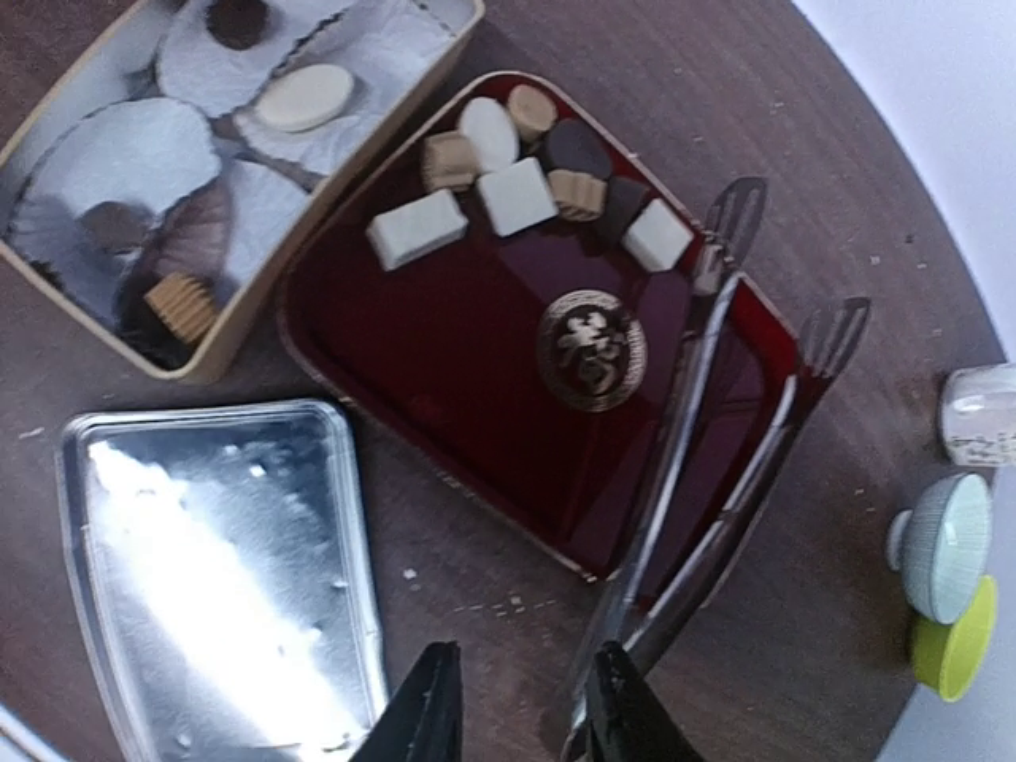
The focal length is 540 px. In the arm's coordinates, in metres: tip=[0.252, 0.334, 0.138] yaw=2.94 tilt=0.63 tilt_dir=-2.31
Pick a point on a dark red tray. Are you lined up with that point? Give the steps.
Dark red tray: at (461, 381)
Going straight down, the gripper lands at: (414, 546)
Error right in the image ≈ 0.019 m
Error up in the image ≈ 0.067 m
Image right, in the arm's axes = (cos(yaw), sin(yaw)) = (cos(2.94), sin(2.94)) = (-0.980, 0.200)
Image up, in the arm's axes = (-sin(yaw), cos(yaw)) = (-0.200, -0.980)
Move = error right × image right + error up × image up = 0.019 × (-0.980, 0.200) + 0.067 × (-0.200, -0.980) = (-0.032, -0.062) m
New position = tip + move = (0.252, 0.334) + (-0.032, -0.062) = (0.220, 0.272) m
Length of the move = √((-0.032)² + (-0.062)²) = 0.070 m
Lined up (within 0.02 m)? 0.070 ≥ 0.02, so no
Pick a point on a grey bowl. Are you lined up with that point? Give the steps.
Grey bowl: at (940, 548)
Going straight down, the gripper lands at: (414, 546)
Error right in the image ≈ 0.321 m
Error up in the image ≈ -0.042 m
Image right, in the arm's axes = (cos(yaw), sin(yaw)) = (cos(2.94), sin(2.94)) = (-0.980, 0.200)
Image up, in the arm's axes = (-sin(yaw), cos(yaw)) = (-0.200, -0.980)
Move = error right × image right + error up × image up = 0.321 × (-0.980, 0.200) + (-0.042) × (-0.200, -0.980) = (-0.306, 0.105) m
New position = tip + move = (0.252, 0.334) + (-0.306, 0.105) = (-0.054, 0.439) m
Length of the move = √((-0.306)² + 0.105²) = 0.324 m
Lined up (within 0.02 m)? 0.324 ≥ 0.02, so no
